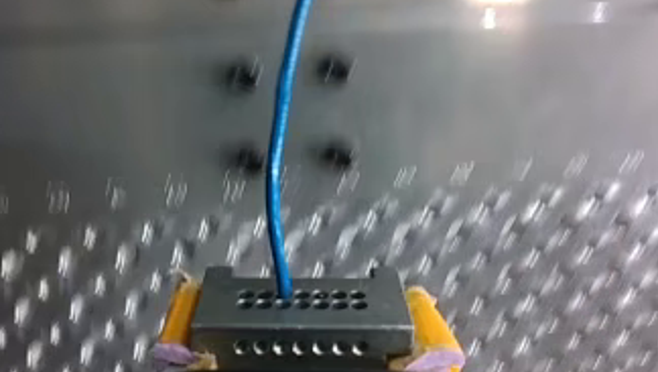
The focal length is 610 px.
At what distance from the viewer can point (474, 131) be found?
212 mm

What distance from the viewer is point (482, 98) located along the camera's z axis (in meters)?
0.208

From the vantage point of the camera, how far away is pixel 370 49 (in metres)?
0.198

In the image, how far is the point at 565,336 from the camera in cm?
24.7

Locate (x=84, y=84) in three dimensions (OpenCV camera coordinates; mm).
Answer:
(-77, -32, 192)

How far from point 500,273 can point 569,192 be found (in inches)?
1.51

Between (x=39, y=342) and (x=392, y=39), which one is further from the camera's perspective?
(x=39, y=342)

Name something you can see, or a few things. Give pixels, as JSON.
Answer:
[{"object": "grey connector", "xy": [299, 320]}, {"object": "blue cable", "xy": [271, 175]}]

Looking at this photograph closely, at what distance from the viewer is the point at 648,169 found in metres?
0.224

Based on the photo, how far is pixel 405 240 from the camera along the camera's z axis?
224 mm

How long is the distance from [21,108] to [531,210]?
0.177 metres

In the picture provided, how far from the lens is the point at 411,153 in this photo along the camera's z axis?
21.2 centimetres

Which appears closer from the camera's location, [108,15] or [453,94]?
[108,15]

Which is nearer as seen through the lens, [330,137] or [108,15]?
[108,15]

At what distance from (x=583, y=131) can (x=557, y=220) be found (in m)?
0.034

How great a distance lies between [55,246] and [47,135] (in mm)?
40

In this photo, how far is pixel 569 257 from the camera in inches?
9.20

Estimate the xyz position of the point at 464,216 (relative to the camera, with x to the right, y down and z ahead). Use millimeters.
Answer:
(48, 11, 223)
